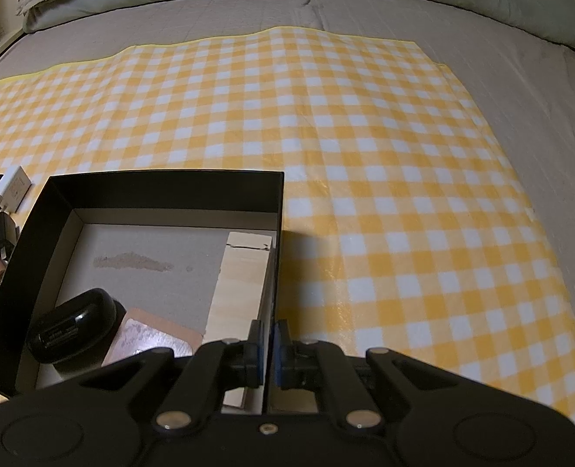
**Question:** Could you estimate how far the point at 473,317 is from the camera?
A: 52 millimeters
B: 224 millimeters
C: 85 millimeters
D: 138 millimeters
**Answer:** B

**Question:** Looking at this photo, what's the depth of the point at 422,243?
A: 260 millimeters
B: 403 millimeters
C: 625 millimeters
**Answer:** A

**Question:** Not the pixel distance, the real one: how far is the point at 322,205 from the point at 273,216?
A: 56 millimeters
B: 80 millimeters
**Answer:** A

**Question:** How far off is the point at 473,317 from the point at 427,353?
A: 54 millimeters
B: 85 millimeters
**Answer:** A

**Question:** How much distance separates the camera from the point at 322,205?
A: 462 millimeters
B: 279 millimeters
**Answer:** B

**Question:** Find the depth of the point at 383,27.
A: 523 millimeters
B: 246 millimeters
**Answer:** A

